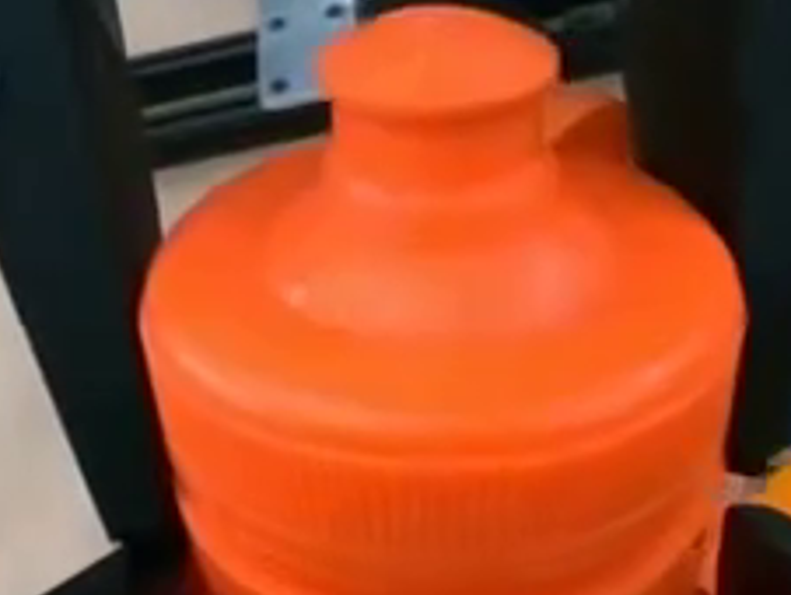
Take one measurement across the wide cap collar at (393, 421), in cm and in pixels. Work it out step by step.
True size ~ 4.7 cm
Opposite edges: (208, 579), (667, 190)
Size in the image = sqrt((667 - 208)**2 + (579 - 190)**2) = 602 px
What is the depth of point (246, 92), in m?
0.545
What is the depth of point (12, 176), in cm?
8.7
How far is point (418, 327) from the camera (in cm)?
7.7
